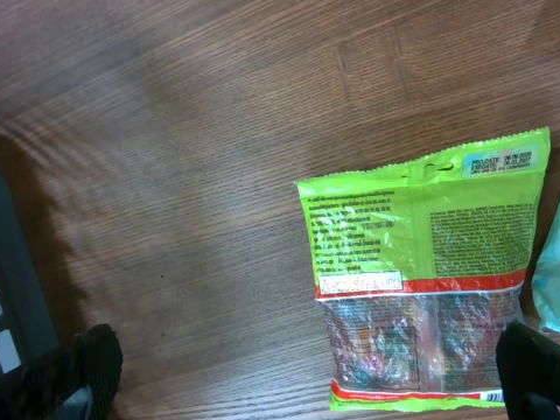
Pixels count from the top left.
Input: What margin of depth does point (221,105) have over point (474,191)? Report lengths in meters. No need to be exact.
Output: 0.05 metres
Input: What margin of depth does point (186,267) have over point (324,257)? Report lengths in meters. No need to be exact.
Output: 0.05 metres
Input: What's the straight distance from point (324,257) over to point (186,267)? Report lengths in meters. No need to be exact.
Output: 0.11 metres
